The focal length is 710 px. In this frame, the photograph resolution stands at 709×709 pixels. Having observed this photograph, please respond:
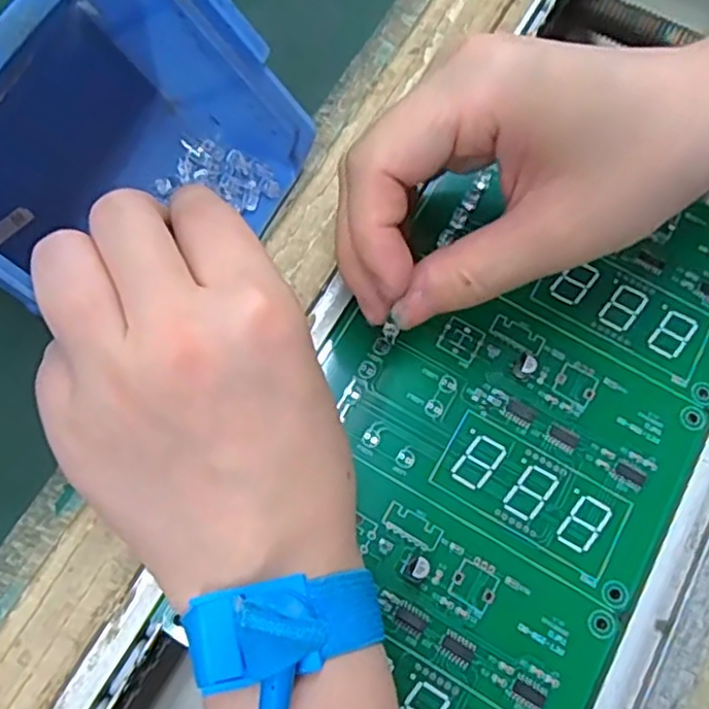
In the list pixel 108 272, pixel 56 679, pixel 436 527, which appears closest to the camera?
pixel 108 272

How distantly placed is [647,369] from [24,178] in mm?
218

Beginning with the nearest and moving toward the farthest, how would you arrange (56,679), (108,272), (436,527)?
(108,272)
(56,679)
(436,527)

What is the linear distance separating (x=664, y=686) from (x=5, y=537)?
0.20 meters

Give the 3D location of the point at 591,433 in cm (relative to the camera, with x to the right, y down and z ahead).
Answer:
(8.0, 2.7, 24.4)

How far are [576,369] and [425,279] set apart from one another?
0.07m

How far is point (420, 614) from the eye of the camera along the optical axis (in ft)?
0.72

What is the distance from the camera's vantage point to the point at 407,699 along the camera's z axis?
213 millimetres

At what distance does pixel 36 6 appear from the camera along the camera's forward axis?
0.17 meters

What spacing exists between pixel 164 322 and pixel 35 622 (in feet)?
0.34

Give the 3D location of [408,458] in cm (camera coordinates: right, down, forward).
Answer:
(1.8, 3.5, 23.6)

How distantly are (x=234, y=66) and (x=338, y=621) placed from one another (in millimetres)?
165

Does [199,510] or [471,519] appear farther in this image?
[471,519]

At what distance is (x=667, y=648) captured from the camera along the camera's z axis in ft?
0.71

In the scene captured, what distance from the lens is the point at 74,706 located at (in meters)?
0.20

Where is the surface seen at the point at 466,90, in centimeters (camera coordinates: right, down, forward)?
(2.8, -6.7, 18.3)

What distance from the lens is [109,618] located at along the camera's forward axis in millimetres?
204

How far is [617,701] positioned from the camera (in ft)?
0.70

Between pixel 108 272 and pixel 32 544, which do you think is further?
pixel 32 544

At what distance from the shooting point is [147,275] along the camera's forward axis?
173 millimetres

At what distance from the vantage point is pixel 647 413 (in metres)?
0.25

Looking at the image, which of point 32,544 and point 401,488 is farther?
point 401,488

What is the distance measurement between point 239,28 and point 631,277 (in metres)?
0.16
